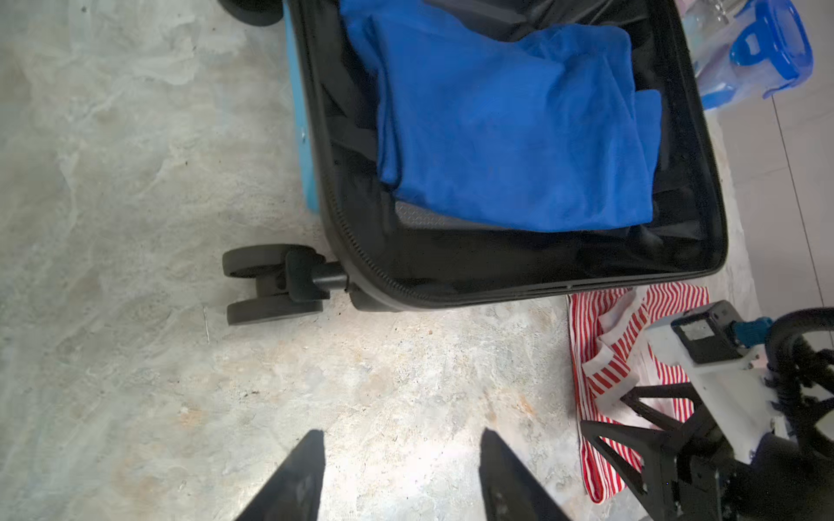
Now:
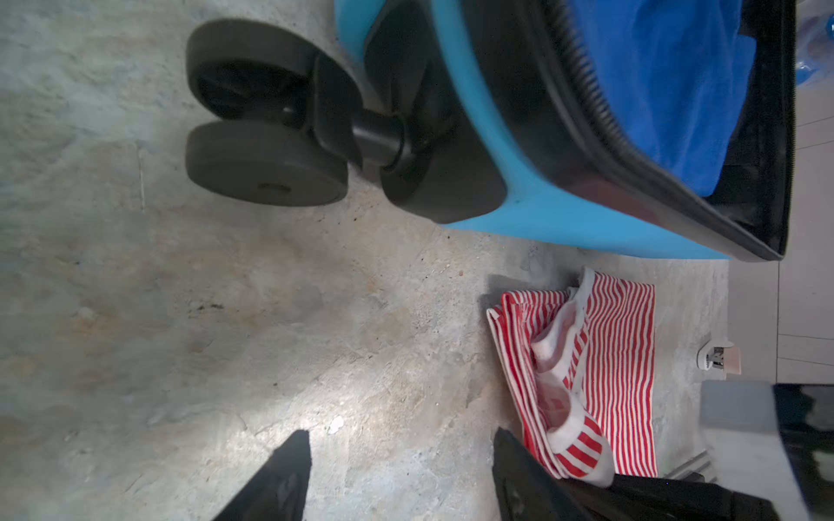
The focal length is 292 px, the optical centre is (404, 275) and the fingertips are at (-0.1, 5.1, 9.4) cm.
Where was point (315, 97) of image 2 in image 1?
[287, 276]
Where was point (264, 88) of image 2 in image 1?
[263, 270]
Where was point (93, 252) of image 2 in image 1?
[185, 374]
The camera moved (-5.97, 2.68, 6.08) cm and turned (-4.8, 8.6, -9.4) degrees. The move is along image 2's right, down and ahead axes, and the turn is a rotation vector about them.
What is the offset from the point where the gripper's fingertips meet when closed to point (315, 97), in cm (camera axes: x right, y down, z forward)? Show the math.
Match in image 1: (287, 276)
Lens distortion: small, but non-square pixels can throw off triangulation
Estimated depth ~ 9.1 cm
Right of the camera ~ -2.8 cm
Down from the camera ~ -5.2 cm
From the fingertips = (right, down, depth) - fingertips = (-2.8, -5.2, 9.1) - (-0.1, 5.1, 9.4) = (-2.7, -10.3, -0.3) cm
Would the fingertips close on that exact spot? no
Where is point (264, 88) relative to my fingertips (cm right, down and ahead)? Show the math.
Match in image 1: (263, 270)
Lens distortion: small, but non-square pixels can throw off triangulation
Estimated depth ~ 10.0 cm
Right of the camera ~ -4.8 cm
Down from the camera ~ -6.0 cm
From the fingertips = (right, down, depth) - fingertips = (-4.8, -6.0, 10.0) - (-0.1, 5.1, 9.4) = (-4.7, -11.1, 0.6) cm
Would the fingertips close on that exact spot? no
